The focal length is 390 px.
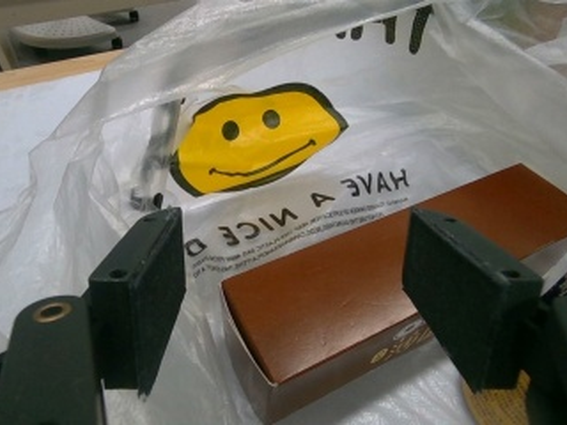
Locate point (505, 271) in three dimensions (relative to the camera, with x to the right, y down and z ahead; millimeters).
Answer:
(41, 11, 73)

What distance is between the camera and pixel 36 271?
21.4cm

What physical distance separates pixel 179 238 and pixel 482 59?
188mm

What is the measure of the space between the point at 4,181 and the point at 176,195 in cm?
13.3

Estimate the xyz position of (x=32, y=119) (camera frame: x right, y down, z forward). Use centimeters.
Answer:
(-21.8, -8.1, 31.7)

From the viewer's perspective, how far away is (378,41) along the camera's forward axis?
219 mm

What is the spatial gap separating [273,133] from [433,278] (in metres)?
0.178

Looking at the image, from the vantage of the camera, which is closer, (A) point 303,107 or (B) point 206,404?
(B) point 206,404

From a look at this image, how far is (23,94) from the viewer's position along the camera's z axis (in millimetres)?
343

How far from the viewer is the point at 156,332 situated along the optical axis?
79 millimetres

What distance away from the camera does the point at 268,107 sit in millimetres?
242

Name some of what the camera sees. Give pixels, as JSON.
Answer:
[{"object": "brown box", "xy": [394, 266]}]

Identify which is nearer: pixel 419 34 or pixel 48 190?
pixel 419 34

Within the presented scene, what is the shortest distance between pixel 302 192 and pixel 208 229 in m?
0.071

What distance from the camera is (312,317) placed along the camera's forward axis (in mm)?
151

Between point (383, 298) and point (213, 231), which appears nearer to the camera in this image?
point (383, 298)

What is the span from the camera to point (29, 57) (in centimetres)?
157.9

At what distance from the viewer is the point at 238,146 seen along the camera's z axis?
24.4 centimetres
